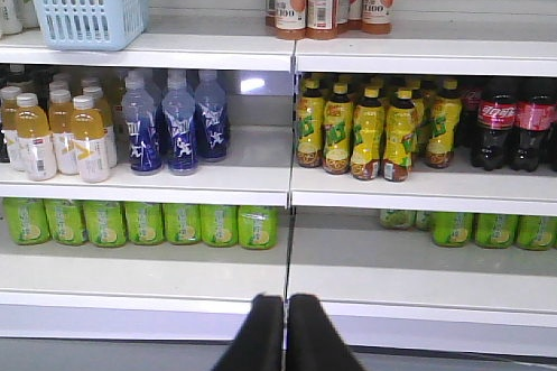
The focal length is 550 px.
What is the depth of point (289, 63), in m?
1.058
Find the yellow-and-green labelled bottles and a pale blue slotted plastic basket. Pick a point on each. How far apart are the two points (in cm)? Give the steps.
Yellow-and-green labelled bottles: at (364, 130), depth ≈ 118.8 cm
Pale blue slotted plastic basket: at (85, 7), depth ≈ 99.5 cm
Offset across the image ≈ 56.0 cm
Depth offset = 118.8 - 99.5 = 19.3 cm
Total distance = √(offset across the image² + depth offset²) = √(56.0² + 19.3²) = 59.2 cm
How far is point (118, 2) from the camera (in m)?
1.001
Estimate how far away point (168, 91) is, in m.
1.231
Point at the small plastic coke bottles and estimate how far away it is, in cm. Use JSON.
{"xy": [539, 126], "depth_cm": 122.7}
